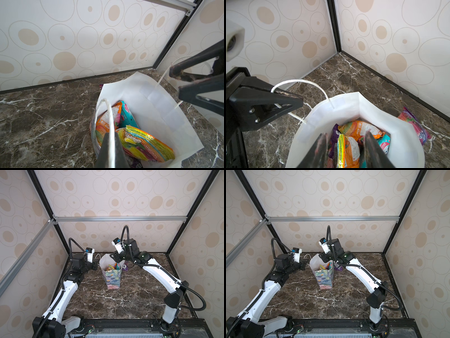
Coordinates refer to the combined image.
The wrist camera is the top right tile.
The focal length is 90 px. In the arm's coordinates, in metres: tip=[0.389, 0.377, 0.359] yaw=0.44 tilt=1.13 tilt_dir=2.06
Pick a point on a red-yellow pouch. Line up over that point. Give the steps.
Red-yellow pouch: pixel (348, 149)
Spot straight below the gripper: (352, 150)
Offset right in the image ~ -0.008 m
Offset up in the image ~ 0.002 m
Image right, in the arm's axes = (cos(yaw), sin(yaw)) = (cos(0.44), sin(0.44)) = (0.905, 0.426)
Image up, in the arm's axes = (-sin(yaw), cos(yaw)) = (-0.426, 0.905)
Move = offset right * image right + offset up * image up = -0.008 * (0.905, 0.426) + 0.002 * (-0.426, 0.905) = (-0.008, -0.002) m
New position = tip + move = (0.389, 0.377) + (-0.008, -0.002) = (0.381, 0.375) m
Length of the move = sqrt((-0.008)**2 + (-0.002)**2) = 0.008 m
Already lined up (within 0.02 m)? 0.008 < 0.02, so yes
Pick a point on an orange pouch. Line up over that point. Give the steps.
Orange pouch: pixel (357, 128)
Spot straight below the gripper: (352, 150)
Offset right in the image ~ 0.019 m
Offset up in the image ~ 0.066 m
Image right, in the arm's axes = (cos(yaw), sin(yaw)) = (cos(0.44), sin(0.44)) = (0.905, 0.426)
Image up, in the arm's axes = (-sin(yaw), cos(yaw)) = (-0.426, 0.905)
Move = offset right * image right + offset up * image up = 0.019 * (0.905, 0.426) + 0.066 * (-0.426, 0.905) = (-0.011, 0.068) m
New position = tip + move = (0.389, 0.377) + (-0.011, 0.068) = (0.378, 0.445) m
Length of the move = sqrt((-0.011)**2 + 0.068**2) = 0.069 m
Already lined up (within 0.02 m)? 0.069 >= 0.02, so no
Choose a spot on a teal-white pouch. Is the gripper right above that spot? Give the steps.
Teal-white pouch: pixel (384, 143)
Spot straight below the gripper: (352, 150)
Offset right in the image ~ 0.087 m
Offset up in the image ~ 0.020 m
Image right, in the arm's axes = (cos(yaw), sin(yaw)) = (cos(0.44), sin(0.44)) = (0.905, 0.426)
Image up, in the arm's axes = (-sin(yaw), cos(yaw)) = (-0.426, 0.905)
Move = offset right * image right + offset up * image up = 0.087 * (0.905, 0.426) + 0.020 * (-0.426, 0.905) = (0.070, 0.055) m
New position = tip + move = (0.389, 0.377) + (0.070, 0.055) = (0.459, 0.432) m
Length of the move = sqrt(0.070**2 + 0.055**2) = 0.089 m
Lined up (within 0.02 m)? 0.089 >= 0.02, so no
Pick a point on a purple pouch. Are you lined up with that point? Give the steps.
Purple pouch: pixel (334, 138)
Spot straight below the gripper: (352, 150)
Offset right in the image ~ -0.054 m
Offset up in the image ~ 0.034 m
Image right, in the arm's axes = (cos(yaw), sin(yaw)) = (cos(0.44), sin(0.44)) = (0.905, 0.426)
Image up, in the arm's axes = (-sin(yaw), cos(yaw)) = (-0.426, 0.905)
Move = offset right * image right + offset up * image up = -0.054 * (0.905, 0.426) + 0.034 * (-0.426, 0.905) = (-0.063, 0.008) m
New position = tip + move = (0.389, 0.377) + (-0.063, 0.008) = (0.326, 0.385) m
Length of the move = sqrt((-0.063)**2 + 0.008**2) = 0.064 m
Lined up (within 0.02 m)? 0.064 >= 0.02, so no
